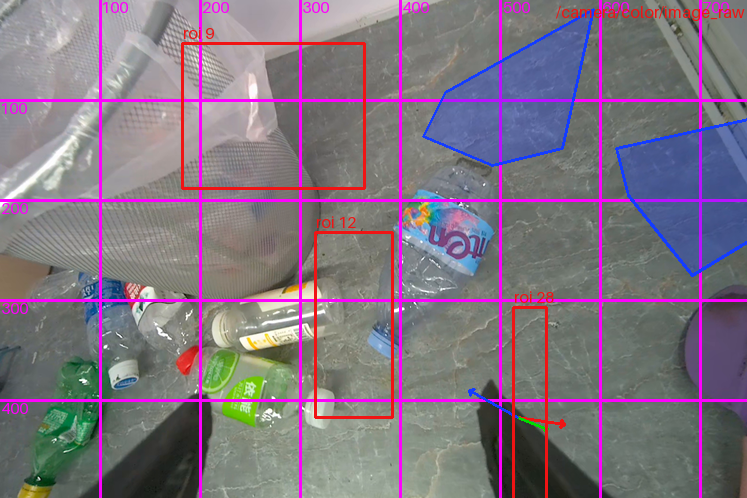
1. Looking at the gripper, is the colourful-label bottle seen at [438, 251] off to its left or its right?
For the colourful-label bottle seen at [438, 251], it's right.
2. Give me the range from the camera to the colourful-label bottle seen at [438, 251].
It's 314 mm away.
